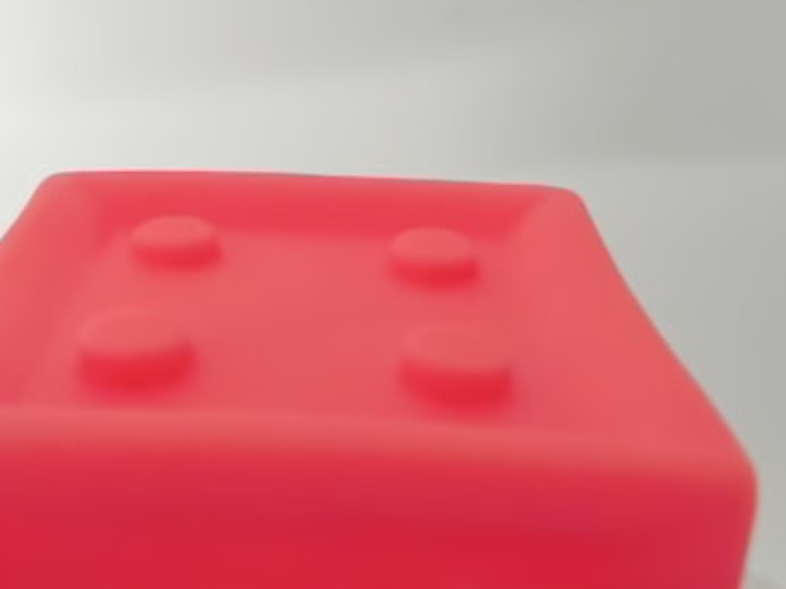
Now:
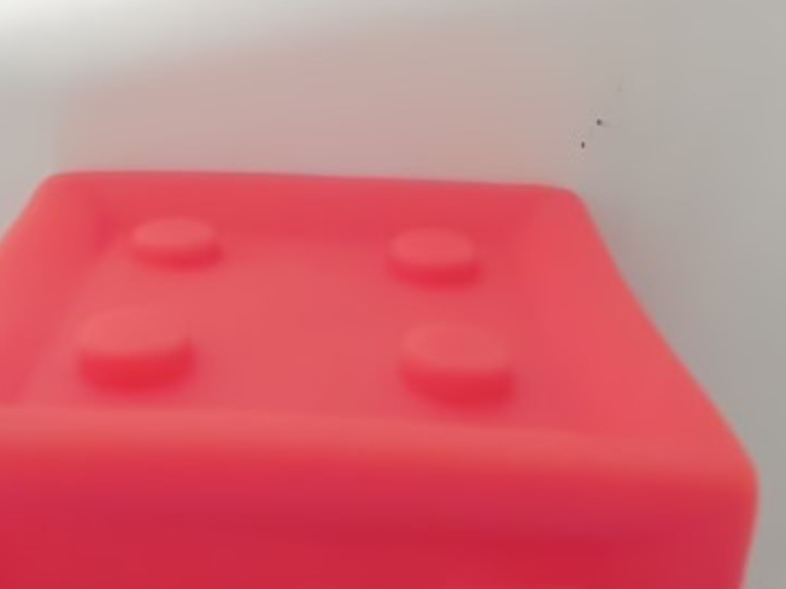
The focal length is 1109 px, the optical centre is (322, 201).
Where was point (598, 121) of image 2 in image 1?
[459, 8]
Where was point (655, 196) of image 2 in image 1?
[490, 47]
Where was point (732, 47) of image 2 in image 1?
out of view
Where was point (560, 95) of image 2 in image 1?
out of view
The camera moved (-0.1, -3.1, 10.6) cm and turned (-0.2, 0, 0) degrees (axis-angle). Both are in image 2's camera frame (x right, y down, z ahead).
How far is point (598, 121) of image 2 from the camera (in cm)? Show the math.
Match in image 1: (459, 8)
Lens distortion: small
With the camera's turn undone = (459, 8) rotated by (0.2, 0, 0) degrees = (459, 4)
Disparity in x = 459 - 598 = -139 px
Pixels from centre = 459 - 322 = 137 px
Depth = (focal length * move right - pixels from centre * move ahead) / disparity = (1109 * (-0.1) - 137 * 10.6) / (-139) = (-110.9 - 1452.2) / (-139) = -1563.1 / (-139) = 11.2 cm
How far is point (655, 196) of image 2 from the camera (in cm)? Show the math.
Match in image 1: (490, 47)
Lens distortion: small
With the camera's turn undone = (490, 47) rotated by (0.2, 0, 0) degrees = (490, 43)
Disparity in x = 490 - 655 = -165 px
Pixels from centre = 490 - 322 = 168 px
Depth = (focal length * move right - pixels from centre * move ahead) / disparity = (1109 * (-0.1) - 168 * 10.6) / (-165) = (-110.9 - 1780.8) / (-165) = -1891.7 / (-165) = 11.5 cm
